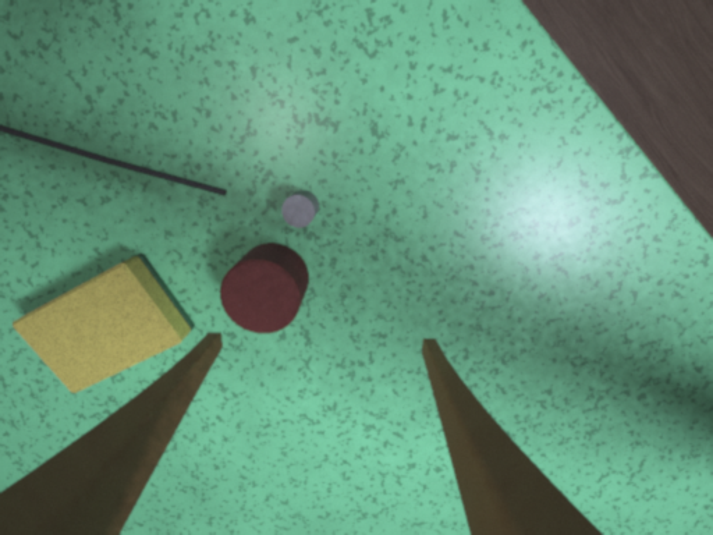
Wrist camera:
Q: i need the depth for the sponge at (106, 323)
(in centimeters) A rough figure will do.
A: 26 cm
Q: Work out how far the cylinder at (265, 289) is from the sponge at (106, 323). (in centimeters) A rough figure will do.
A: 12 cm
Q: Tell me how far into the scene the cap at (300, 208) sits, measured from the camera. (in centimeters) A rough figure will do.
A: 23 cm
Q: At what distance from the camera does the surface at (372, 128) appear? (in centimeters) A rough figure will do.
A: 23 cm
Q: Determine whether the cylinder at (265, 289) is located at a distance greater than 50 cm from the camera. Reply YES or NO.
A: NO
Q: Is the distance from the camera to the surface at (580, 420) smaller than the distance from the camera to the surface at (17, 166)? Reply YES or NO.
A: NO
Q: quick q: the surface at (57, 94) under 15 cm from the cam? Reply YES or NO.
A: NO
